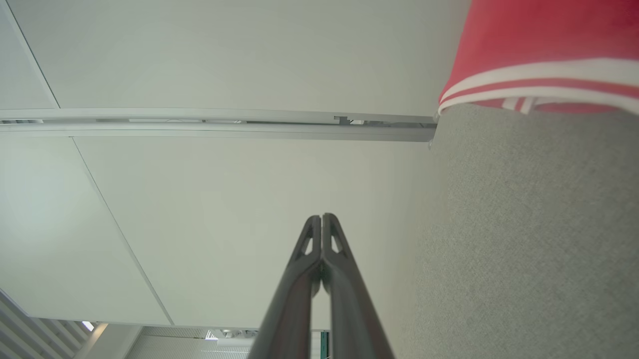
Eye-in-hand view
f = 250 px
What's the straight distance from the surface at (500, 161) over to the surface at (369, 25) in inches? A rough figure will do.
18 inches

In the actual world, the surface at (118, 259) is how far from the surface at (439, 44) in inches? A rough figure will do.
51 inches

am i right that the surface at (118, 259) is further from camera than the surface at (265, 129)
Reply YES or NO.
YES

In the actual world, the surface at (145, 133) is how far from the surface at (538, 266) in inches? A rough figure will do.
34 inches

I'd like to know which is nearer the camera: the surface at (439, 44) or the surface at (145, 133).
the surface at (439, 44)

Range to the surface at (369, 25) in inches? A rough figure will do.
21 inches

